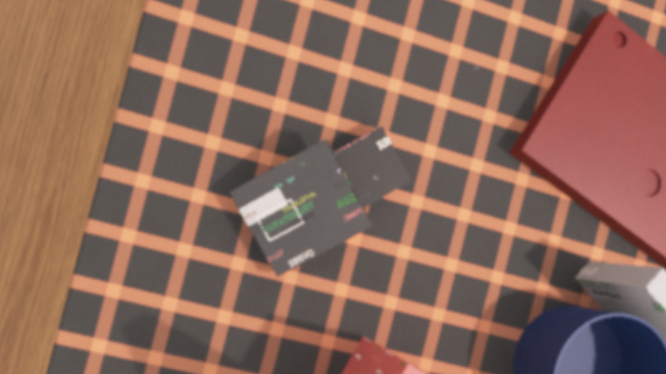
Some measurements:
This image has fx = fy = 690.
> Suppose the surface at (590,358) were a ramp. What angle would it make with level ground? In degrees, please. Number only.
0
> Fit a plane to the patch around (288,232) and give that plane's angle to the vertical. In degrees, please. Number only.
72
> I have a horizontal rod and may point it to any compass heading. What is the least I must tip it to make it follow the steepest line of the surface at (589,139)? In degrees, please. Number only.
0
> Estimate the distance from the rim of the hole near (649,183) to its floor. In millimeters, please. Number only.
3
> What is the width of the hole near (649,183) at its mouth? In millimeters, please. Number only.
21
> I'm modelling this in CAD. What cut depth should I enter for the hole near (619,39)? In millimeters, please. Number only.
4
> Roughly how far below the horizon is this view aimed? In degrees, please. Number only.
78
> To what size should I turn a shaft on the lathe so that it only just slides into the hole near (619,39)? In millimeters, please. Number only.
13
